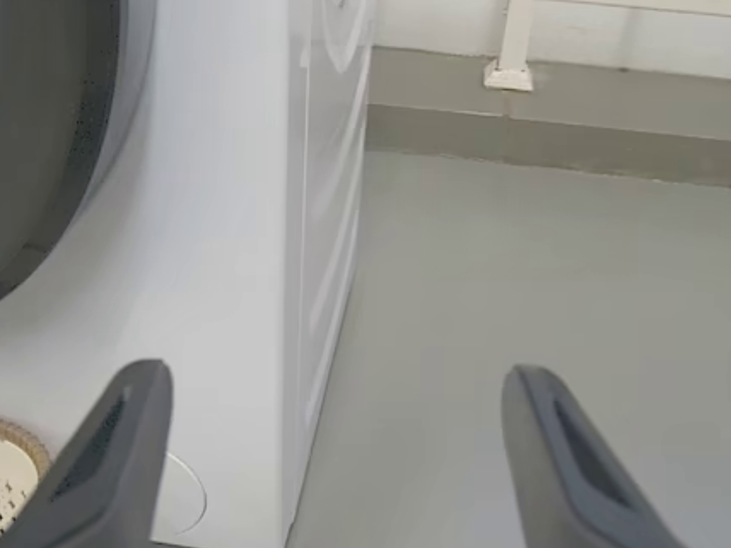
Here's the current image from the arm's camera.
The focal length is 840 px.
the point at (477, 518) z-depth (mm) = 663
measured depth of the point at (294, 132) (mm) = 410
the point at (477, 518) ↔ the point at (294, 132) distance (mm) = 379
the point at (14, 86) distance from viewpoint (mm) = 360
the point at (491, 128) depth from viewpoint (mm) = 1130
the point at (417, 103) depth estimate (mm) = 1131
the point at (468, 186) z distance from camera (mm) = 1108
